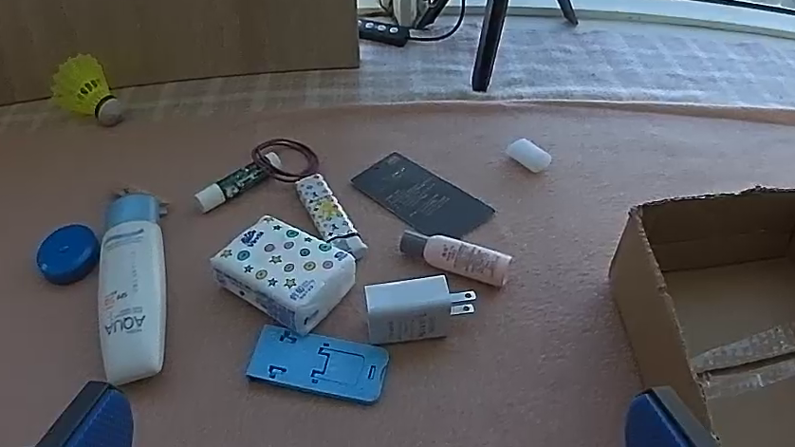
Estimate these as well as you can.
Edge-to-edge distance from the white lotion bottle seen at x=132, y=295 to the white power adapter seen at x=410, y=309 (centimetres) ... 12.2
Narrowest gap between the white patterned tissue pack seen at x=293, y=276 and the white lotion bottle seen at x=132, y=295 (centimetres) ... 3.5
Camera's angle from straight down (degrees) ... 44
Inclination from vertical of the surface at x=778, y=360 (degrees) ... 84
